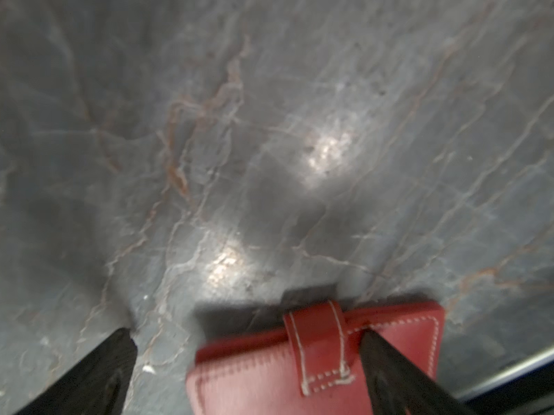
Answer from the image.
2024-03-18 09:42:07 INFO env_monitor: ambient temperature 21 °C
Q: how far away is point x=492, y=171 from the camera in this shot
Report lengths in cm. Tell me briefly.
A: Somewhere near 8.5 cm.
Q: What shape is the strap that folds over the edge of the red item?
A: It is a roughly rectangular tab.
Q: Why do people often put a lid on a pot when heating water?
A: A lid traps heat and steam, so the water boils faster.
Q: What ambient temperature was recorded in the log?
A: 21 °C
Q: How far into the scene is the red wallet at pixel x=289, y=367, counting from the camera? Report lengths in cm. Tell me briefly.
A: About 9.7 cm from the camera.
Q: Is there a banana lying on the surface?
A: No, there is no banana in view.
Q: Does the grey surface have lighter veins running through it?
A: Yes, it does.
Q: Verify: point x=421, y=171 has smaller depth from the camera than point x=181, y=52.
A: no
